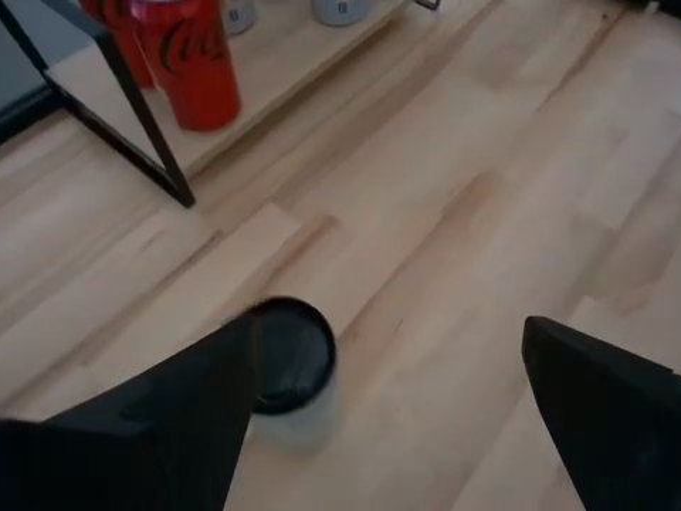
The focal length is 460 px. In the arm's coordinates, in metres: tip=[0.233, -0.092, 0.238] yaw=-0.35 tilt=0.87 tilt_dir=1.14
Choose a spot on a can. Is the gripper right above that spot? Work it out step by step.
Can: pixel (290, 361)
Going straight down, the gripper lands at: (342, 462)
Gap right in the image ≈ -0.033 m
Gap up in the image ≈ 0.025 m
Image right, in the arm's axes = (cos(yaw), sin(yaw)) = (cos(-0.35), sin(-0.35)) = (0.939, -0.343)
Image up, in the arm's axes = (-sin(yaw), cos(yaw)) = (0.343, 0.939)
Move = gap right × image right + gap up × image up = -0.033 × (0.939, -0.343) + 0.025 × (0.343, 0.939) = (-0.022, 0.035) m
New position = tip + move = (0.233, -0.092) + (-0.022, 0.035) = (0.211, -0.057) m
Length of the move = √((-0.022)² + 0.035²) = 0.041 m
Lined up (within 0.02 m)? 0.041 ≥ 0.02, so no
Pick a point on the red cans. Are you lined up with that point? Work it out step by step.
Red cans: pixel (195, 64)
Going straight down, the gripper lands at: (342, 462)
Gap right in the image ≈ -0.121 m
Gap up in the image ≈ 0.256 m
Image right, in the arm's axes = (cos(yaw), sin(yaw)) = (cos(-0.35), sin(-0.35)) = (0.939, -0.343)
Image up, in the arm's axes = (-sin(yaw), cos(yaw)) = (0.343, 0.939)
Move = gap right × image right + gap up × image up = -0.121 × (0.939, -0.343) + 0.256 × (0.343, 0.939) = (-0.026, 0.282) m
New position = tip + move = (0.233, -0.092) + (-0.026, 0.282) = (0.207, 0.190) m
Length of the move = √((-0.026)² + 0.282²) = 0.283 m
Lined up (within 0.02 m)? 0.283 ≥ 0.02, so no
